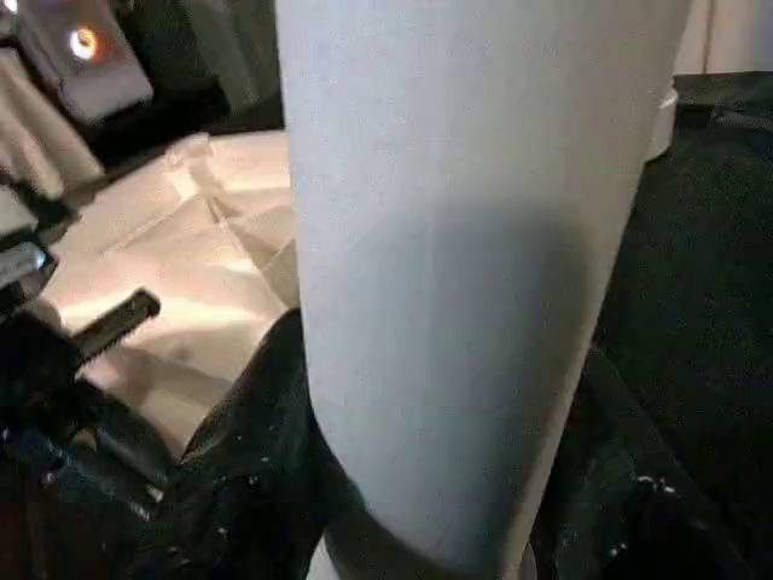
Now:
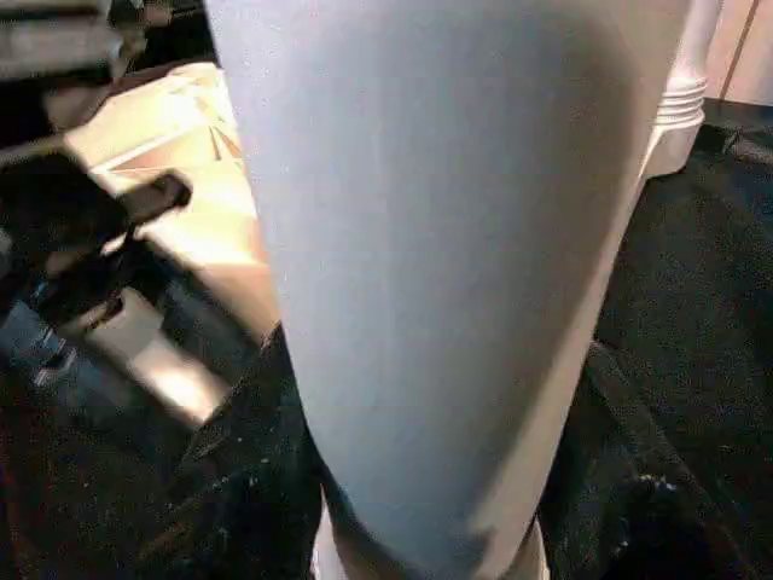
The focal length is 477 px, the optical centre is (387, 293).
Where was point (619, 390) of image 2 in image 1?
on the gripper
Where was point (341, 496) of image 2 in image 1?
on the gripper
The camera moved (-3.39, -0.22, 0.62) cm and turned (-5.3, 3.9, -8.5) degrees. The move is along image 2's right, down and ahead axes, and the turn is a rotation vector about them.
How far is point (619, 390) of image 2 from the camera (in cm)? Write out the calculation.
Same point in image 1: it moves with the camera, so can't triangulate
Estimated depth ≈ 7.2 cm
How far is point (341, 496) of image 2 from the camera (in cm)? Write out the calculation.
Same point in image 1: it moves with the camera, so can't triangulate
Estimated depth ≈ 7.5 cm
